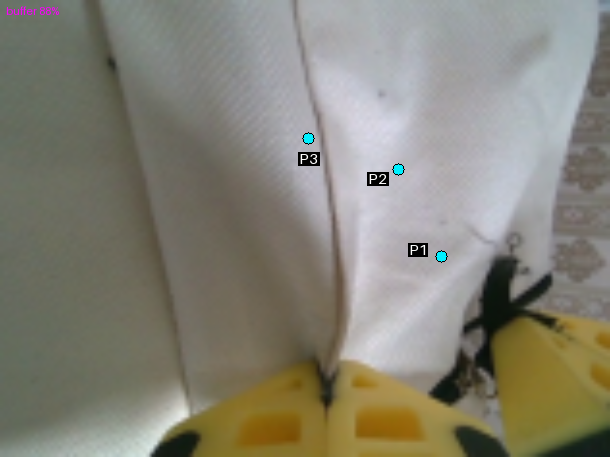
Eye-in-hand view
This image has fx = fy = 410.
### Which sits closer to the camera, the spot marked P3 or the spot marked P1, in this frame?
The spot marked P3.

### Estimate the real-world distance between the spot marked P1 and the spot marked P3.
Roughly 0.053 m.

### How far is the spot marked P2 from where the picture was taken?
Roughly 0.104 m.

